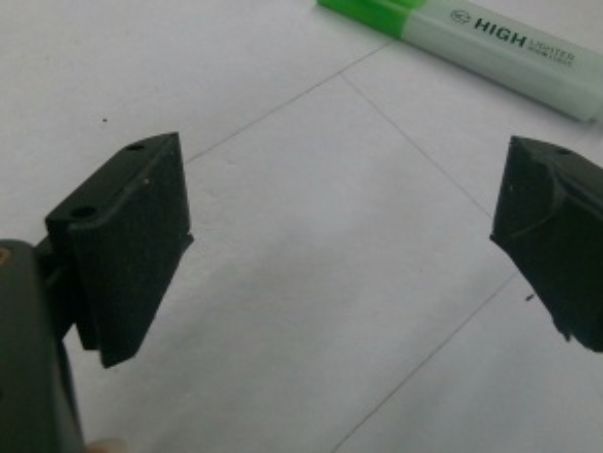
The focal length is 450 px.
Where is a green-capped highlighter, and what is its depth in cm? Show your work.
Position in the image: (571, 77)
Opposite edges: (461, 65), (485, 8)
Span in pixels = √((485 - 461)² + (65 - 8)²) = 62 px
Physical span ≈ 2.3 cm
Distance from the camera = focal length · physical span / span in pixels = 450 · 2.3 / 62 = 16.7 cm
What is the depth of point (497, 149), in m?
0.155
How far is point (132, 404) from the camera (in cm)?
11.3
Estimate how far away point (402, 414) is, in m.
0.116
